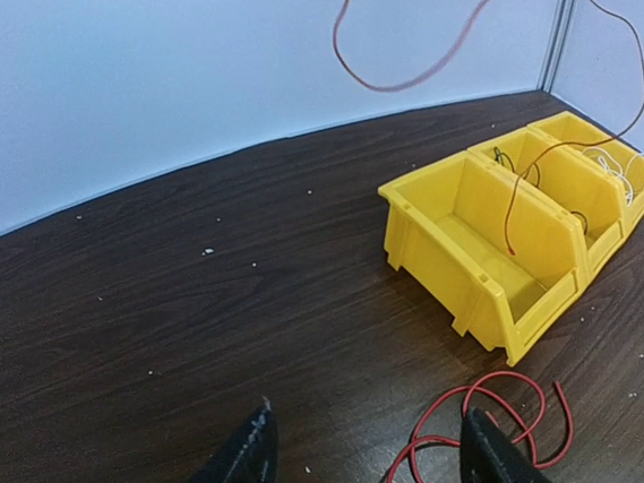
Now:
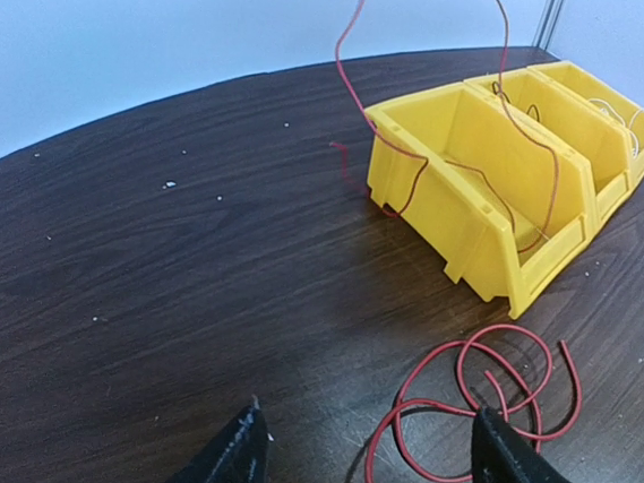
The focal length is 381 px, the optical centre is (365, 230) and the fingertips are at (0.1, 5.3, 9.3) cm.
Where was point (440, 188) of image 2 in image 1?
[445, 258]
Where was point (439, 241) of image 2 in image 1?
[447, 300]
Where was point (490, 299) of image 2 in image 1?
[492, 349]
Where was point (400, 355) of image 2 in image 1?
[414, 400]
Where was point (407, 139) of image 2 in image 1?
[416, 216]
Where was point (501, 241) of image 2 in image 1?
[497, 304]
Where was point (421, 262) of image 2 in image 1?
[432, 319]
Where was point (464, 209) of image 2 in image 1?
[465, 277]
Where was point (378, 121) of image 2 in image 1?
[391, 199]
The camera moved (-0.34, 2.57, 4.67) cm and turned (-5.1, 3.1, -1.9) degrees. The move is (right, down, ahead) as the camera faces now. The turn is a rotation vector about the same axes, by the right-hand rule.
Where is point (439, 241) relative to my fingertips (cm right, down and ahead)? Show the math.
Same point in image 1: (447, 300)
Lens distortion: too large to triangulate
Depth ≈ 28.0 cm
Right of the camera = (x - centre x) × depth / focal length = (439 - 365) × 28.0 / 381 = 5.4 cm
Down from the camera = (y - centre y) × depth / focal length = (241 - 230) × 28.0 / 381 = 0.8 cm
Offset = (right, down, depth) - fingertips = (5.4, 0.8, 28.0) - (0.1, 5.3, 9.3) = (5.3, -4.5, 18.7) cm
Is that point where the fingertips would close? no
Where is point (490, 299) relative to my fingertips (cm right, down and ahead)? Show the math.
Same point in image 1: (492, 349)
Lens distortion: too large to triangulate
Depth ≈ 26.2 cm
Right of the camera ≈ 9.0 cm
Down from the camera ≈ 4.9 cm
Offset = (right, down, depth) - fingertips = (9.0, 4.9, 26.2) - (0.1, 5.3, 9.3) = (8.9, -0.4, 16.9) cm
Is that point where the fingertips would close? no
